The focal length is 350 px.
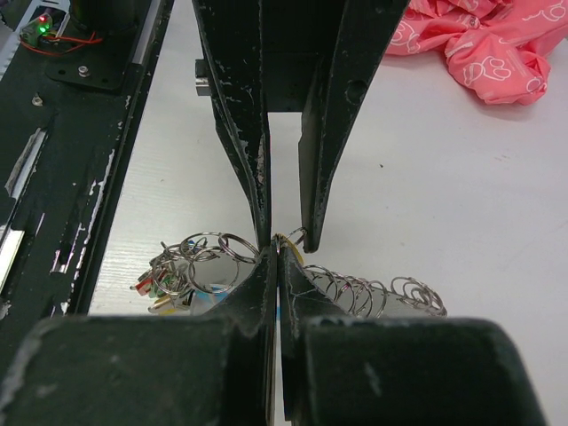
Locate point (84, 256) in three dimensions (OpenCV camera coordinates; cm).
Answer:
(-16.2, 3.4, 27.9)

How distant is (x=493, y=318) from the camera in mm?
349

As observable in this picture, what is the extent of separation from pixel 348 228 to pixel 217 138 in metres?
0.16

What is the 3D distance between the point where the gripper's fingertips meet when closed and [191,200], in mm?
196

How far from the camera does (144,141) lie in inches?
13.36

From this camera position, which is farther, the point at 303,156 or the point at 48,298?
the point at 48,298

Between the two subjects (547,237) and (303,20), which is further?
(547,237)

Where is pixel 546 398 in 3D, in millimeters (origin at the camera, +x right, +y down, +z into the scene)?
(248, 174, 325)

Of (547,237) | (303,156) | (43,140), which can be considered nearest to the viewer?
(303,156)

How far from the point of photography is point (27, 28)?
349mm

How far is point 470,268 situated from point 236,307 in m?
0.36

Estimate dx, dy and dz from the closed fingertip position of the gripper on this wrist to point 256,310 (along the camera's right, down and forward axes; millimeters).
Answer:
(-5, 6, -68)

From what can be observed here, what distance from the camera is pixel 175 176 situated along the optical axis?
331mm

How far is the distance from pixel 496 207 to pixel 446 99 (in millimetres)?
169

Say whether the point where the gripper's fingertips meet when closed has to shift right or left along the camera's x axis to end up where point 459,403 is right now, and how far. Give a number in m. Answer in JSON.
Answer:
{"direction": "right", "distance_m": 0.017}

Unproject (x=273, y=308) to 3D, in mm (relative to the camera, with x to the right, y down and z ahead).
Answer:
(-3, 24, 86)

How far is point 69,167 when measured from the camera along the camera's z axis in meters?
0.31

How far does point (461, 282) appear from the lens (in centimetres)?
35.8

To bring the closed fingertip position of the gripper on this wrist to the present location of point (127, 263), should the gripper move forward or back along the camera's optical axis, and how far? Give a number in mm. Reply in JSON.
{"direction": "forward", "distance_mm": 136}

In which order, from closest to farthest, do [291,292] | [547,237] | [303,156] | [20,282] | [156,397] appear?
[156,397]
[291,292]
[303,156]
[20,282]
[547,237]

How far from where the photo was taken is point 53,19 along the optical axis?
37.0 centimetres

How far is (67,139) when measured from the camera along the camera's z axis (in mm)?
317

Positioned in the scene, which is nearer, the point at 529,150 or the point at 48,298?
the point at 48,298

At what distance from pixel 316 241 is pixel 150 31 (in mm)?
373

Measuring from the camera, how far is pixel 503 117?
0.50m

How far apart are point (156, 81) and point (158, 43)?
2.45 inches

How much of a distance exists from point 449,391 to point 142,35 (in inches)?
18.32
